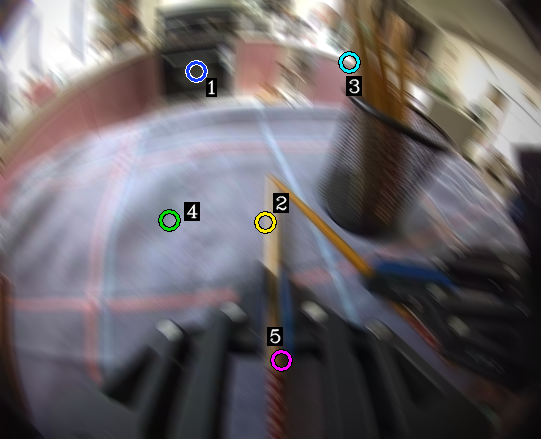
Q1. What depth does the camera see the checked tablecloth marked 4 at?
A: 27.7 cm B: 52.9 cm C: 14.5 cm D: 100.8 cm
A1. C

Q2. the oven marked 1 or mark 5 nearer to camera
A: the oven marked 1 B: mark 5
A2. B

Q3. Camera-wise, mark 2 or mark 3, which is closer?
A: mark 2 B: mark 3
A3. A

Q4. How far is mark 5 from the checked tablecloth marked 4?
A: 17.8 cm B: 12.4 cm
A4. B

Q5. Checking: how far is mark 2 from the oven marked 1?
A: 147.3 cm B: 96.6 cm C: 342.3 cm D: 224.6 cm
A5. D

